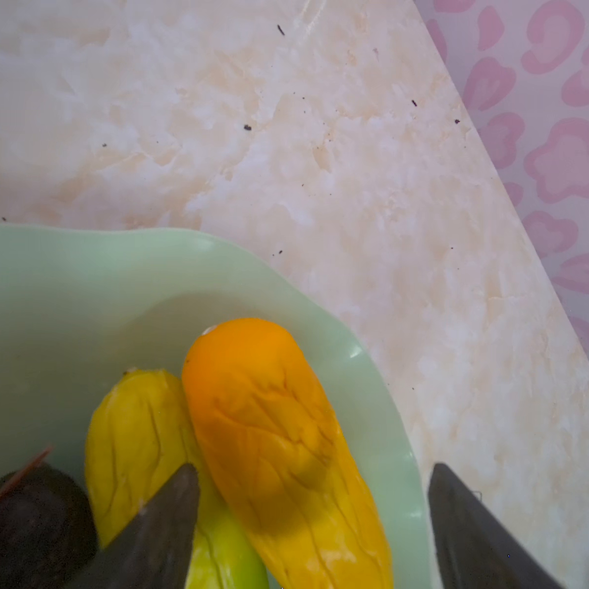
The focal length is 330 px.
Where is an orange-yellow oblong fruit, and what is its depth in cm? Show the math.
Location: (282, 467)
Opposite edges: (221, 494), (344, 438)
Span in the image = √((344 − 221)² + (494 − 438)²) = 135 px
Real span ≈ 4.4 cm
Depth = focal length × real span / span in the image = 330 × 4.4 / 135 = 10.8 cm
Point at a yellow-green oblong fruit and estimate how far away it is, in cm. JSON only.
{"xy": [142, 440], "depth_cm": 11.2}
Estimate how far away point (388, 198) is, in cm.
27.6
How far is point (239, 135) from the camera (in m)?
0.22
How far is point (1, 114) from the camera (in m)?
0.15
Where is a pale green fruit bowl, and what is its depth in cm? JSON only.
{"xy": [4, 320], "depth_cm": 9.8}
